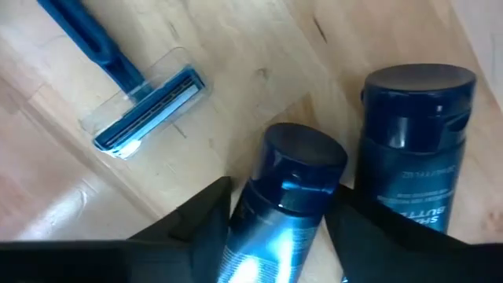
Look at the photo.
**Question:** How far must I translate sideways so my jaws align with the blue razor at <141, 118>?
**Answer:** About 4.5 centimetres left, I think.

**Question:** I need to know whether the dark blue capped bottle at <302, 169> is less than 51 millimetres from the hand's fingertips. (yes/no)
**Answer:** Yes

